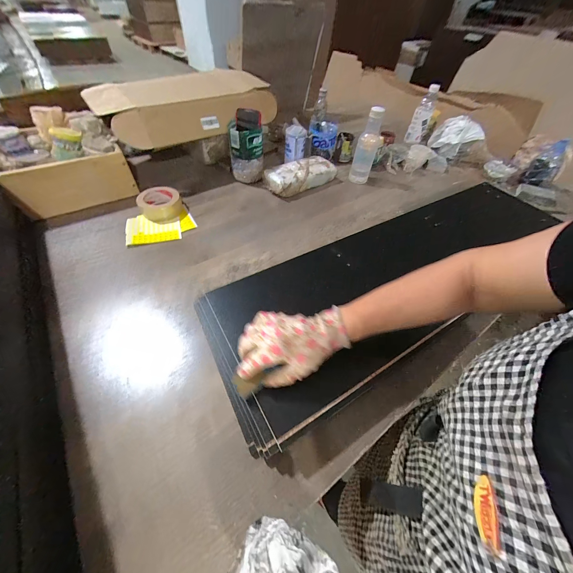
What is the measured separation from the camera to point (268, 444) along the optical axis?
32.2 centimetres

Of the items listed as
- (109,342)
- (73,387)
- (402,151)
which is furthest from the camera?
(402,151)

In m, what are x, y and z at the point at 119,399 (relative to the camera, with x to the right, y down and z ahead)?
(-0.269, 0.182, 0.390)

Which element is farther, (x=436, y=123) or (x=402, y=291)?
(x=436, y=123)

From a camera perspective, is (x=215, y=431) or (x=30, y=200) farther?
(x=30, y=200)

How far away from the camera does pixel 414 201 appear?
2.732ft

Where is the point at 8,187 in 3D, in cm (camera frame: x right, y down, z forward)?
(-64.6, -23.0, 56.2)

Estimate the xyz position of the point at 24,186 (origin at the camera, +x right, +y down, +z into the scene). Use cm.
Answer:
(-62.8, -23.9, 58.1)

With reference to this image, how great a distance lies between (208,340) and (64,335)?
270 mm

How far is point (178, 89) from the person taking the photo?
3.157 feet

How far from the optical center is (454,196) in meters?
0.723

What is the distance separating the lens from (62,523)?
0.986 feet

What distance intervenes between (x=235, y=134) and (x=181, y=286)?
0.474 meters

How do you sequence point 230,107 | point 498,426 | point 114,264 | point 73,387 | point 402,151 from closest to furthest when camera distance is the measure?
1. point 498,426
2. point 73,387
3. point 114,264
4. point 230,107
5. point 402,151

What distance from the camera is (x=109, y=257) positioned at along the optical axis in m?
0.569

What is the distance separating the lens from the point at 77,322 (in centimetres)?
46.6

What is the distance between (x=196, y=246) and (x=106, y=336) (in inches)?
11.01

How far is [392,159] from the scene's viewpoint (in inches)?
37.88

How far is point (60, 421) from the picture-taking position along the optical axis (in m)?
0.366

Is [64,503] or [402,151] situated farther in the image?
[402,151]

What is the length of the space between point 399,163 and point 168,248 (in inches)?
36.14

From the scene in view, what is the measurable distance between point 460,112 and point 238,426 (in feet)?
4.758

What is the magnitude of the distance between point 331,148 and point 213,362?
90.5cm
